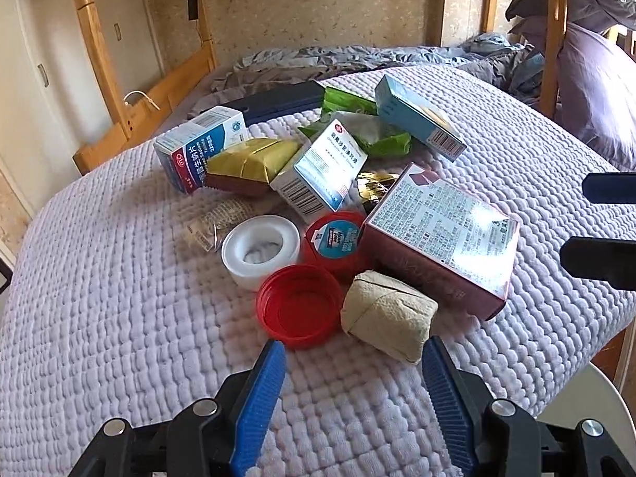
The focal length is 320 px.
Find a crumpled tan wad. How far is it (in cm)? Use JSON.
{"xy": [388, 317], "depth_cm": 14.1}
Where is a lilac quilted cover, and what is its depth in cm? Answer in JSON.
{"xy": [110, 326], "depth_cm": 17.0}
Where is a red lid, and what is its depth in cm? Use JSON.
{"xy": [299, 304], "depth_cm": 17.4}
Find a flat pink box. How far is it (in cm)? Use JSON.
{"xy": [445, 242], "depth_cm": 16.5}
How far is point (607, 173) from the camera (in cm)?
13.1
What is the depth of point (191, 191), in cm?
24.7
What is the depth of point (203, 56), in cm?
157.3
